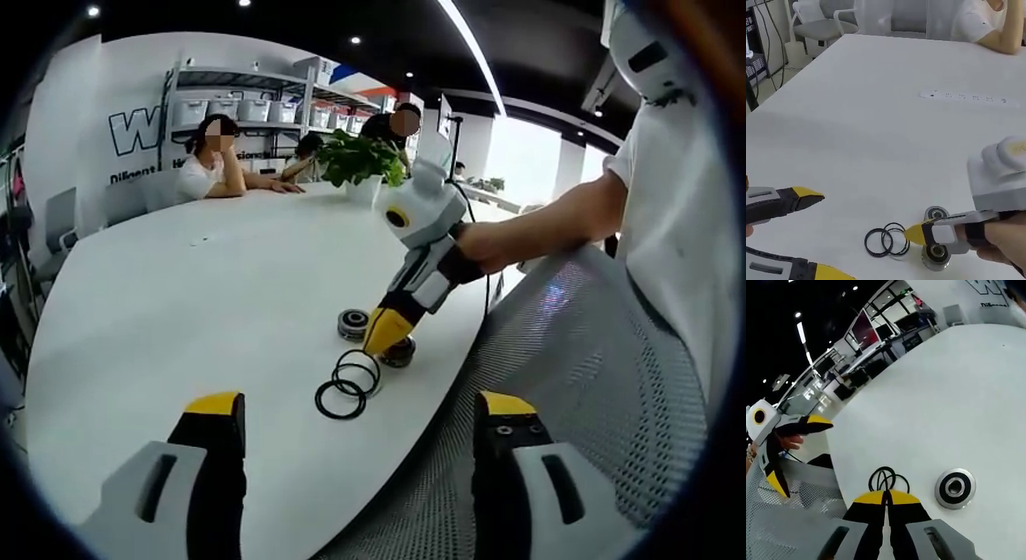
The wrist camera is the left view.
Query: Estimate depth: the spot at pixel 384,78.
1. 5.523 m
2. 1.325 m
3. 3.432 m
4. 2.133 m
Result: 3
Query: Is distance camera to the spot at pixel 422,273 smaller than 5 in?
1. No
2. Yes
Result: 1
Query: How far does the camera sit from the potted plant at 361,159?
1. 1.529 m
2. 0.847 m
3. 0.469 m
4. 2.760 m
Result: 2
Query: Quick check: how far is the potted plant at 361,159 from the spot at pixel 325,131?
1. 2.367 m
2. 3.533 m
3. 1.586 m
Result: 1
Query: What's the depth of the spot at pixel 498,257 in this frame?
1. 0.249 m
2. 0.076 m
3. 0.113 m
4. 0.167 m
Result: 1
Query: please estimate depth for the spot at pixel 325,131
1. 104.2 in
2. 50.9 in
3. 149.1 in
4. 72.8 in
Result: 1
